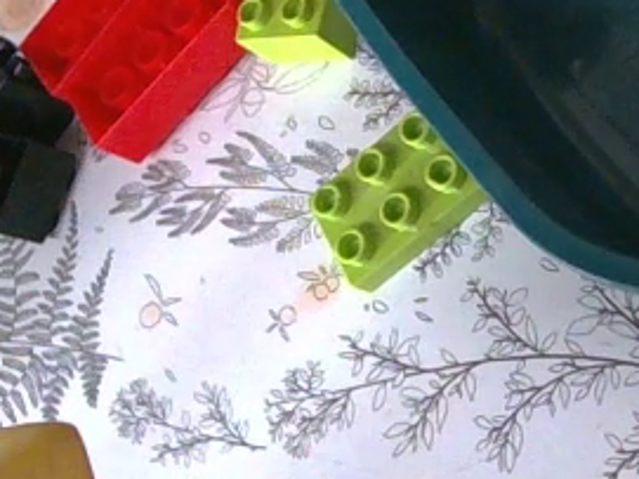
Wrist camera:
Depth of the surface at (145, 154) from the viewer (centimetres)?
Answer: 31.6cm, roughly.
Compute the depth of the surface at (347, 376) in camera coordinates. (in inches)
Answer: 10.2in or so.
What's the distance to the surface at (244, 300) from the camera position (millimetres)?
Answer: Looks like 285mm.
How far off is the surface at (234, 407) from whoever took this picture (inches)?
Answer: Maybe 11.0in.
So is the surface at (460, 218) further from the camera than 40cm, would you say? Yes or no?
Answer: no
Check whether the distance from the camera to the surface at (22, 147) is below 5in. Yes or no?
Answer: no
